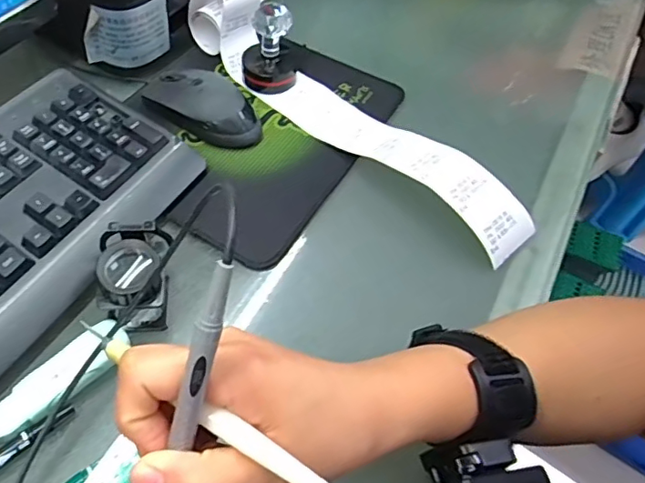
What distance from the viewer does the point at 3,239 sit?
33.5 centimetres

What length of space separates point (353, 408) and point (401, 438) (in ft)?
0.095

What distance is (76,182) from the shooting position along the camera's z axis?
0.370 meters

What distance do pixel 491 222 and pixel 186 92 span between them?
263 millimetres

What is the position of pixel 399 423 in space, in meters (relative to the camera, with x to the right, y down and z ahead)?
(0.032, 0.079, 0.254)

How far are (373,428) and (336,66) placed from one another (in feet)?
1.240

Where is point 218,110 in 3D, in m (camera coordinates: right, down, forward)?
(-0.089, -0.111, 0.434)

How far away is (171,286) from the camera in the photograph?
37.2 cm

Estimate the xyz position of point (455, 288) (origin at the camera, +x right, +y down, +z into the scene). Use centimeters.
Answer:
(9.2, 3.1, 40.6)

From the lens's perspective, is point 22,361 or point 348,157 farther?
point 348,157

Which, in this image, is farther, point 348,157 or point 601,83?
point 601,83

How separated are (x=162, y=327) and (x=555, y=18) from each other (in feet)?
1.953

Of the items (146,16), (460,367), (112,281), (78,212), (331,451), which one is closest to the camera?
(331,451)

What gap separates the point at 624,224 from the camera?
137.3 cm

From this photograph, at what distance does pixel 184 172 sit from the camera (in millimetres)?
415

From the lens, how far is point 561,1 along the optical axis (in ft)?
2.161

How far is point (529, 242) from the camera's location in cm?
43.6

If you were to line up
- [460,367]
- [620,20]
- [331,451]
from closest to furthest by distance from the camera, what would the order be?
[331,451], [460,367], [620,20]

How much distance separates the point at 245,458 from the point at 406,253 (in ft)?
0.757

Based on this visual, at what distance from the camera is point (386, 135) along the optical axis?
18.15 inches

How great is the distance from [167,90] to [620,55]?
47.5 cm

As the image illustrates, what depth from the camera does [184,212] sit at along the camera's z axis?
1.335 ft

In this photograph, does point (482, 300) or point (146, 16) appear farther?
point (146, 16)
